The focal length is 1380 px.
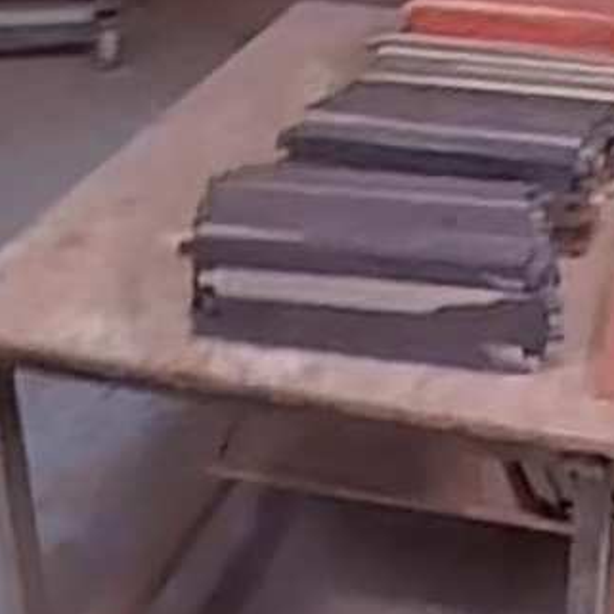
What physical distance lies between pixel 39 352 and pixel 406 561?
1.030m

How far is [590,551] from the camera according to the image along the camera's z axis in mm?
1315

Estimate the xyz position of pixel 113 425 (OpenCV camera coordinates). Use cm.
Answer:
(-33.9, 20.8, 243.5)

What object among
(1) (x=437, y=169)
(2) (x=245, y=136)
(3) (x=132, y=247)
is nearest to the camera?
(1) (x=437, y=169)

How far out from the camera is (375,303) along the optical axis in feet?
4.447

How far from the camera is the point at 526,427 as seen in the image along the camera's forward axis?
126.9 cm

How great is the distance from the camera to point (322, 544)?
90.44 inches

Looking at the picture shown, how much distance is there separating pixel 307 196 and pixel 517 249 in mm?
213

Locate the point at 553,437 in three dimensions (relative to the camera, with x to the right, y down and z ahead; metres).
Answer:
(0.224, 0.118, 1.251)

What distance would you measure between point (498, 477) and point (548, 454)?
70.0 cm

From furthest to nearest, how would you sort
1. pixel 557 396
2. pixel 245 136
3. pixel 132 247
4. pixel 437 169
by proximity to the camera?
pixel 245 136
pixel 132 247
pixel 437 169
pixel 557 396

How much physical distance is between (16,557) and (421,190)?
0.655m

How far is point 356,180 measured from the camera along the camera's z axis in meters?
1.379

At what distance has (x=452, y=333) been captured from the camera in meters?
1.335

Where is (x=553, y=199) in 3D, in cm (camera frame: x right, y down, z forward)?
(26.7, -11.6, 149.0)

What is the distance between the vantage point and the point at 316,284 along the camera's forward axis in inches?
53.78

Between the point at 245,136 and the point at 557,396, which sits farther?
the point at 245,136

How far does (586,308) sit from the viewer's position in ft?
4.518

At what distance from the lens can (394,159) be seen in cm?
142.0

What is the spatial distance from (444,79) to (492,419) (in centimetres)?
59.7

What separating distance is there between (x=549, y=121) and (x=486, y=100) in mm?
124

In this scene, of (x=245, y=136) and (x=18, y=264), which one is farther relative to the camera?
(x=245, y=136)
